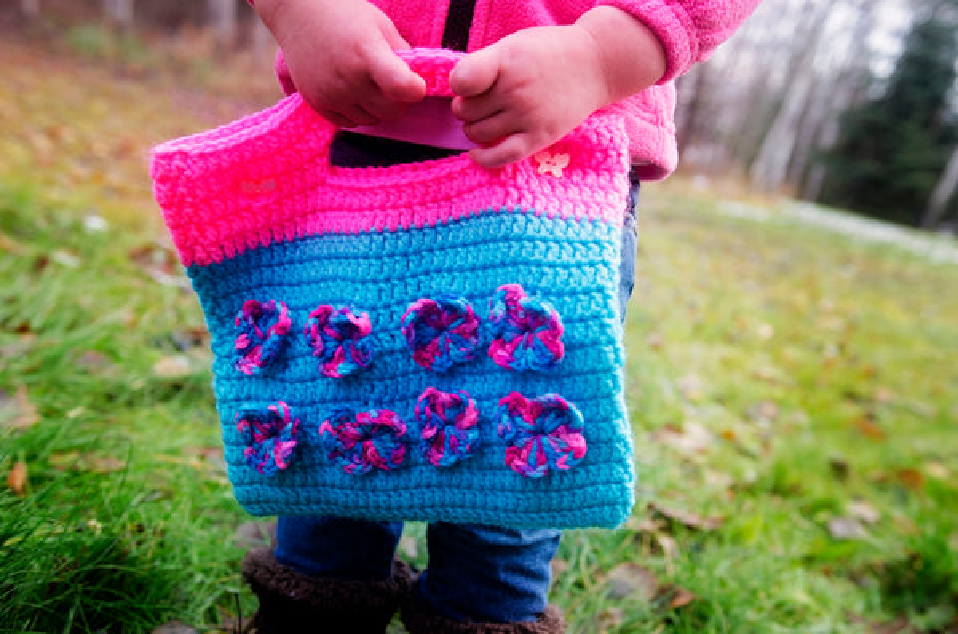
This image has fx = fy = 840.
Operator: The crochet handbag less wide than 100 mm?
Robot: No.
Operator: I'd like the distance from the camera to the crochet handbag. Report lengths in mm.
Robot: 400 mm.
